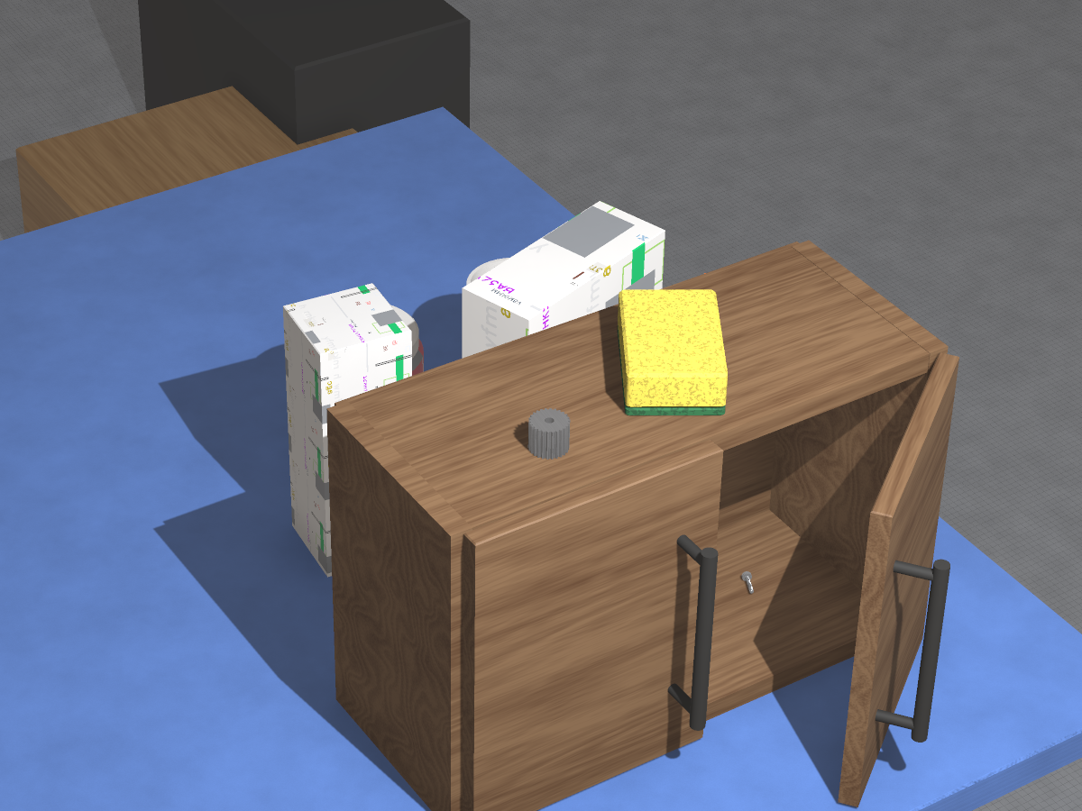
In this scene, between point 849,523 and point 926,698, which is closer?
point 926,698

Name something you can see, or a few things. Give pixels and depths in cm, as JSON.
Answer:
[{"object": "gear", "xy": [548, 433], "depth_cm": 175.6}]

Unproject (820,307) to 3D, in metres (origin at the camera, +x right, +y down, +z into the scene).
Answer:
(0.192, -0.067, 1.914)

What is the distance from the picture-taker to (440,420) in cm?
180.0

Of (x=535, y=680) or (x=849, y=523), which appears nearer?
(x=535, y=680)

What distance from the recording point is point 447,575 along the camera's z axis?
172.5cm

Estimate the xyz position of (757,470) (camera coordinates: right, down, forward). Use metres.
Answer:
(0.162, 0.049, 2.082)

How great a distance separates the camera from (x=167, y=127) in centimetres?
379.0

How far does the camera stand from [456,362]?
1852 millimetres

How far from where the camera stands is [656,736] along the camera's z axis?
189.7 cm

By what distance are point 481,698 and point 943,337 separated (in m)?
2.154

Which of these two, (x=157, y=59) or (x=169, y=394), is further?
(x=157, y=59)

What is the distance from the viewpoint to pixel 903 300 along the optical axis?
3.899m

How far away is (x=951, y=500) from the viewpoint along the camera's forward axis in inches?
139.06

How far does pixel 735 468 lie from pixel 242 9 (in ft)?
6.335

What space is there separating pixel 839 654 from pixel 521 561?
355 mm

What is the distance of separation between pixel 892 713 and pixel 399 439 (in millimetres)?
380

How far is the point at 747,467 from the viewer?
2074 millimetres
